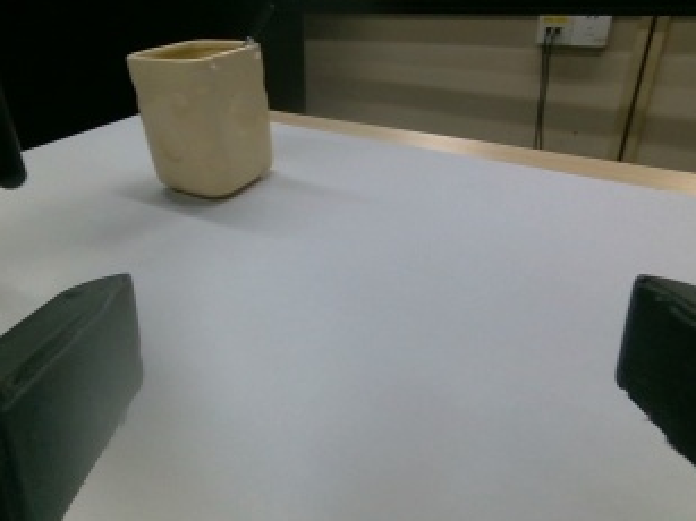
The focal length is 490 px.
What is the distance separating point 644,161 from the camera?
4.484 ft

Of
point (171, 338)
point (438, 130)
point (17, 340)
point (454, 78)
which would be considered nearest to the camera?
point (17, 340)

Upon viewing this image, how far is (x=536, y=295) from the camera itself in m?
0.268

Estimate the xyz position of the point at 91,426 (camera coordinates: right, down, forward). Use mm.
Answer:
(-39, 25, 73)

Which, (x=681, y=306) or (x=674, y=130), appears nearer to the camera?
(x=681, y=306)

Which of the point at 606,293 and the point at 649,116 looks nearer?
the point at 606,293

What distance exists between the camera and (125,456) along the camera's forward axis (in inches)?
7.58

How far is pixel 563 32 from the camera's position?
1283 mm

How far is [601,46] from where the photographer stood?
1262mm

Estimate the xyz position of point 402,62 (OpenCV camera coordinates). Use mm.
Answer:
(170, -628, 1556)

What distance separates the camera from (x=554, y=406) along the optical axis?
204mm

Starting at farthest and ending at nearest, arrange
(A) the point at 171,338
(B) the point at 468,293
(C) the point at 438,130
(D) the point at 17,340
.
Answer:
(C) the point at 438,130
(B) the point at 468,293
(A) the point at 171,338
(D) the point at 17,340

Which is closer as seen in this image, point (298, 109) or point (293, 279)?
point (293, 279)

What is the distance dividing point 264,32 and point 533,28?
0.715m

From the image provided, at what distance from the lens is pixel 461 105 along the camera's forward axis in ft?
5.001

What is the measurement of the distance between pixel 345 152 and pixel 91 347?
414 mm

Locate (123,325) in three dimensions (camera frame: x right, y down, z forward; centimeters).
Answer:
(-3.9, 1.1, 8.3)

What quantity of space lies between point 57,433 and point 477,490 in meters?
0.150

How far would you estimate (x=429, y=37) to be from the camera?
1474mm

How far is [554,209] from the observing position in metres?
0.350

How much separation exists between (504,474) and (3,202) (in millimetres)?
440

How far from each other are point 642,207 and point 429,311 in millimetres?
195

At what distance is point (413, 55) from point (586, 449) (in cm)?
151.9
